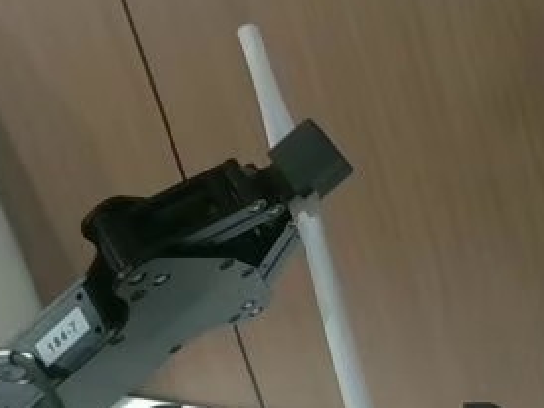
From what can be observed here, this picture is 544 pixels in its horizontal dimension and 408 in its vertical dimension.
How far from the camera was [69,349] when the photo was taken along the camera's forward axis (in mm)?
248

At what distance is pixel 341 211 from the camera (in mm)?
581

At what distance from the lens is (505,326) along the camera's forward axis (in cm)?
51.6

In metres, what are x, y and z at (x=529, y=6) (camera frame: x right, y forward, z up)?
(0.140, 0.429, 0.107)

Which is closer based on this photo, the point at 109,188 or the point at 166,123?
the point at 166,123

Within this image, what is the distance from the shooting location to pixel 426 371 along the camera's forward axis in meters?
0.580

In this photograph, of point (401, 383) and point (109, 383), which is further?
point (401, 383)

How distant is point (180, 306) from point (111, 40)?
0.485 metres

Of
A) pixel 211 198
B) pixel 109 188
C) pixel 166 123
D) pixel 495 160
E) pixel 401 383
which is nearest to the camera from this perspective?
pixel 211 198

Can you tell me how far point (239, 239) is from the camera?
256 millimetres

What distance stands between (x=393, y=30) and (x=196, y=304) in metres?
0.292

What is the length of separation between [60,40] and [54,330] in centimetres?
54.3

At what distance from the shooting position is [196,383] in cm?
80.8

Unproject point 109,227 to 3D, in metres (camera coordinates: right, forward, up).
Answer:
(-0.047, 0.225, -0.007)

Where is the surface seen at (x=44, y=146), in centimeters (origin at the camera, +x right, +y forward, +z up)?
(-24.5, 83.9, 6.0)

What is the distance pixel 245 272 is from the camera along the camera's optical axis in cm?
26.6

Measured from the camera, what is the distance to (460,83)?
0.476 metres

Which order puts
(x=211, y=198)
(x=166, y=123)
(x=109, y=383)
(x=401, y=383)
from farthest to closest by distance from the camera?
(x=166, y=123) > (x=401, y=383) > (x=109, y=383) > (x=211, y=198)

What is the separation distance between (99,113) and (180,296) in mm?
527

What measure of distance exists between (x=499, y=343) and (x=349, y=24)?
0.237 m

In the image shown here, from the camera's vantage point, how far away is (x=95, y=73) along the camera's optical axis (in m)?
0.724

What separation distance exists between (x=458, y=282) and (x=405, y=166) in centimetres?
8.8

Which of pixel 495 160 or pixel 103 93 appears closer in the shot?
pixel 495 160
